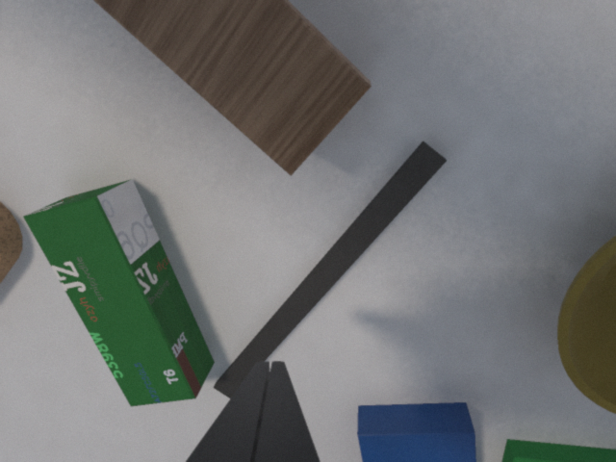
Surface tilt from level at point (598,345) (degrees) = 42
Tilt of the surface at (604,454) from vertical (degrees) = 0
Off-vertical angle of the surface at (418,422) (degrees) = 0
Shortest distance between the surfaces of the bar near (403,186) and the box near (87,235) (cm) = 0.7
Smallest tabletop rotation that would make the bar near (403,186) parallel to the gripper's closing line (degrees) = 54
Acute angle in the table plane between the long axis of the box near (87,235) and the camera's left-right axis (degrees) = 74
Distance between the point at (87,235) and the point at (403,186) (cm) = 12.5
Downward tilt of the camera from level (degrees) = 66
